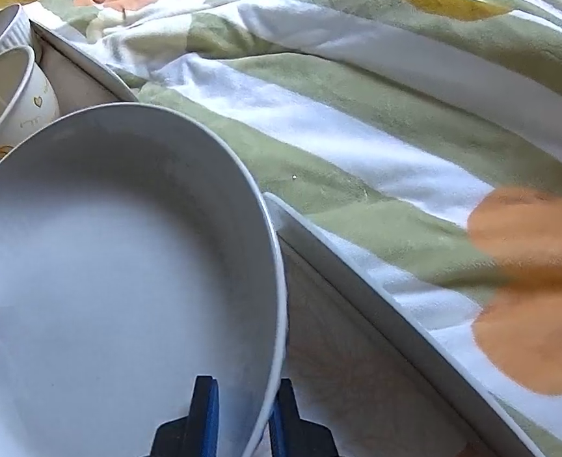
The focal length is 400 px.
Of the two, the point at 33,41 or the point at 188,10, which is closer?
the point at 33,41

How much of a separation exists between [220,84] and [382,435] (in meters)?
0.45

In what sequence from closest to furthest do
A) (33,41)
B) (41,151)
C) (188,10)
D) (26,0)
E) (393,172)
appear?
(41,151)
(33,41)
(393,172)
(188,10)
(26,0)

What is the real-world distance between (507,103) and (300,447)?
0.40m

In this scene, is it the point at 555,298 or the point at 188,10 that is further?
the point at 188,10

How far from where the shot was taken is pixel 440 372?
108 millimetres

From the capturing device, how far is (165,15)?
56.7 centimetres

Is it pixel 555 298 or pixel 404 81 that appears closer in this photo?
pixel 555 298

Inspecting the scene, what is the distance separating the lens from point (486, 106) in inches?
14.30

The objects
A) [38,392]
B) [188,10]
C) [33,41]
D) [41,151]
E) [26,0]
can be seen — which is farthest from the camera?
[26,0]

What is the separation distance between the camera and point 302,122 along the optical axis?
41.9 cm

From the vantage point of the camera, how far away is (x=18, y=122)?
17.8 cm

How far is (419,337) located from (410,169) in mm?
293

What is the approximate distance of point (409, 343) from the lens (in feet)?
0.38

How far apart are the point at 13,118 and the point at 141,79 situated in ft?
1.25

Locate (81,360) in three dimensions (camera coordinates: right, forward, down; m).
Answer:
(-0.077, 0.135, 0.049)

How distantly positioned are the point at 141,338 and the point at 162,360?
0.01m

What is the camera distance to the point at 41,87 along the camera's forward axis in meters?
0.19

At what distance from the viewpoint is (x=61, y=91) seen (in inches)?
9.90

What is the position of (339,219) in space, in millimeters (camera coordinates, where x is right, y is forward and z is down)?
(54, 368, -9)

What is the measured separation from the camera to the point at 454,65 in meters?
0.36

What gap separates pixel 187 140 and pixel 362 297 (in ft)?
0.27

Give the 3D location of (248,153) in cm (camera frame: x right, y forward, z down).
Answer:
(-3.3, 41.8, -7.9)
